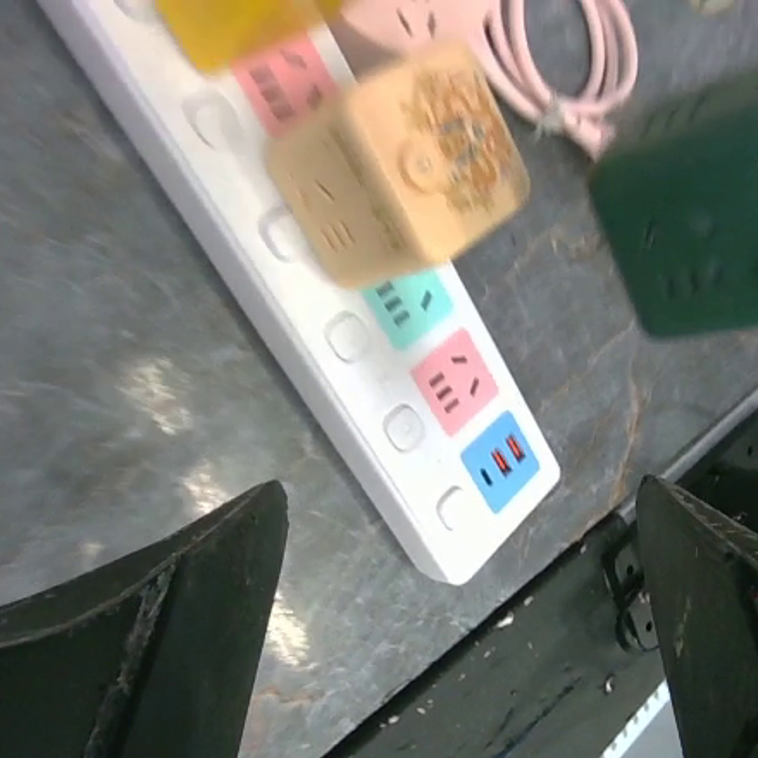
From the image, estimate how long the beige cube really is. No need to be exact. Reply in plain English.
The longest visible dimension of the beige cube is 75 millimeters.
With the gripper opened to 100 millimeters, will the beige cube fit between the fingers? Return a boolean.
true
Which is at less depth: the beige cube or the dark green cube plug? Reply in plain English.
From the camera's viewpoint, the closer of the beige cube and the dark green cube plug is the dark green cube plug.
